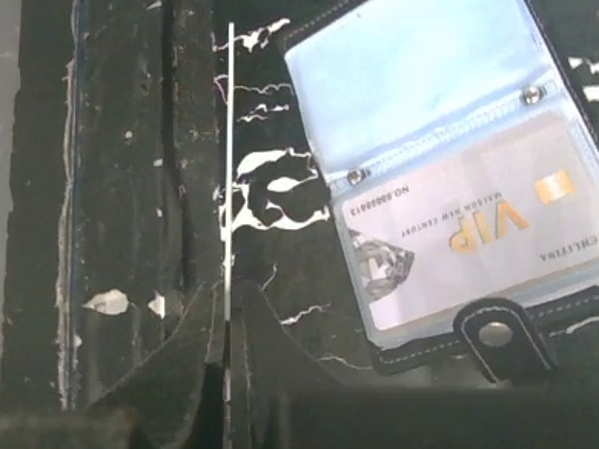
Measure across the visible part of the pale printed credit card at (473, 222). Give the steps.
True size ≈ 8.8 cm
Endpoints: (355, 267), (592, 178)
Size in the image = √((592 − 355)² + (267 − 178)²) = 253 px
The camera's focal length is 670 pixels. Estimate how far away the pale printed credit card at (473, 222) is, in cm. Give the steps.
Depth = focal length × true size ÷ size in the image = 670 × 8.8 ÷ 253 = 23.3 cm
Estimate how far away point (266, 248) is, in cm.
29.5
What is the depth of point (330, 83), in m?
0.280
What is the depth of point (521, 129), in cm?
23.5
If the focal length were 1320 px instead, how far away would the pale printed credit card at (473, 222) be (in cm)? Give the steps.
Depth = focal length × true size ÷ size in the image = 1320 × 8.8 ÷ 253 = 45.9 cm
